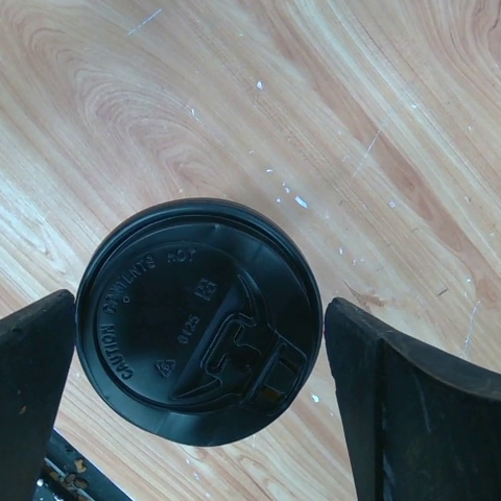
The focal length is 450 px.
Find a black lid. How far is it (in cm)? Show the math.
Location: (200, 307)
Endpoints: (199, 199), (199, 445)
Apparent size = 445 - 199 = 246 px
True size ≈ 8.5 cm
Distance = focal length × true size / apparent size = 450 × 8.5 / 246 = 15.5 cm
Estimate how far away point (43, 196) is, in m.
0.26
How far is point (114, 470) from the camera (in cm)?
29.2
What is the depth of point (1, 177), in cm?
25.5
